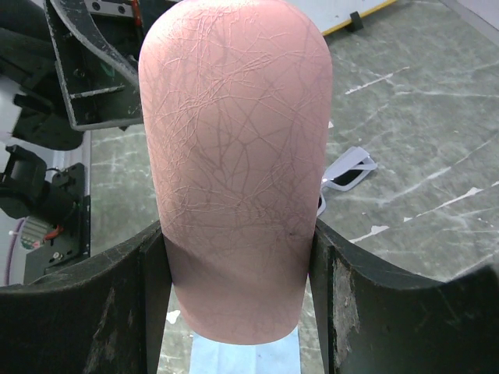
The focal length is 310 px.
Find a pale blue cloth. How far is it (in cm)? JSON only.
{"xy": [212, 358], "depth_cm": 36.5}
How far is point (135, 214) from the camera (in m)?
0.506
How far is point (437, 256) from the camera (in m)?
0.344
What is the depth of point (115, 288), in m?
0.086
